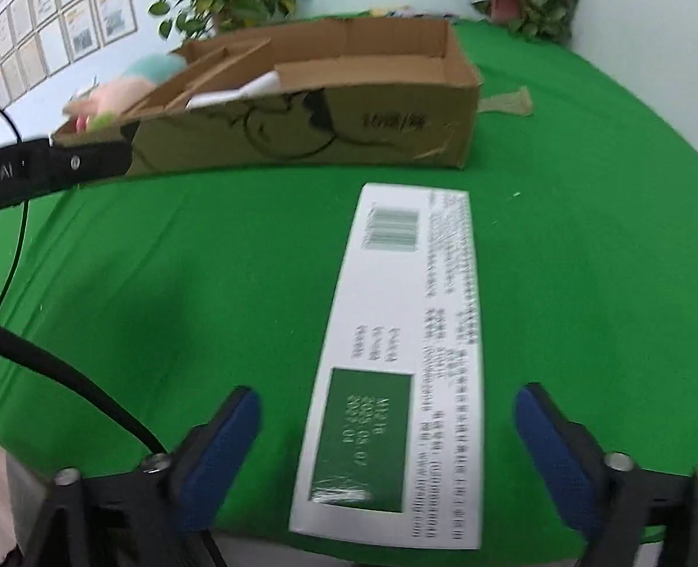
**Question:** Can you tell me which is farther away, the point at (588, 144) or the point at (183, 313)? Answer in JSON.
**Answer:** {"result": "point at (588, 144)"}

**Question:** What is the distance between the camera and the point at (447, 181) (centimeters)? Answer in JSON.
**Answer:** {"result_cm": 26.9}

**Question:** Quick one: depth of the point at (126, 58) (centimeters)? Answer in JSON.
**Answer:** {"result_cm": 118.0}

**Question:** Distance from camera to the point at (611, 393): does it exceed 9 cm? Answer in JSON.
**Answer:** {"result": true}

